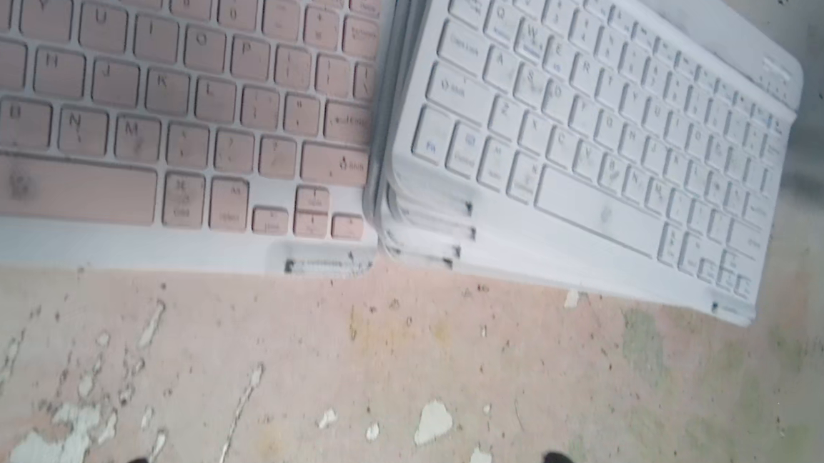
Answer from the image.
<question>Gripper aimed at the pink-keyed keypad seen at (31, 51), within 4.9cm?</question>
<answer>No.</answer>
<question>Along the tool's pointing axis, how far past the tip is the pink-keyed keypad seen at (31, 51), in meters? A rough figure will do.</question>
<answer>Approximately 0.09m.</answer>
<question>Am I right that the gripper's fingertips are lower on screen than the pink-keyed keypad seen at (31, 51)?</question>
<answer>Yes.</answer>
